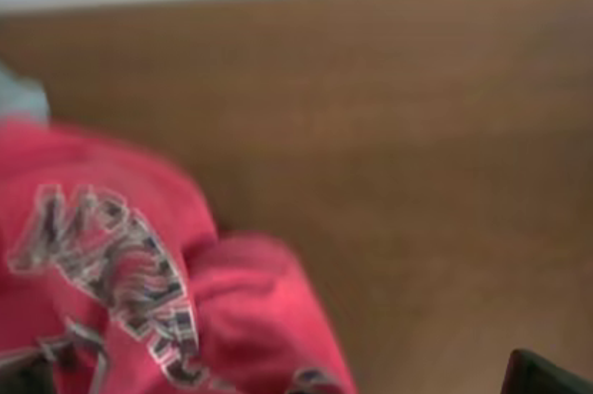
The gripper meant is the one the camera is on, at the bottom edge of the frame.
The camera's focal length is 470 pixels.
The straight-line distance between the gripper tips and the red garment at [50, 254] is 16.4 cm.
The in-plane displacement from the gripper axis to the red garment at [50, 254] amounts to 10.9 cm to the left and 4.1 cm down.
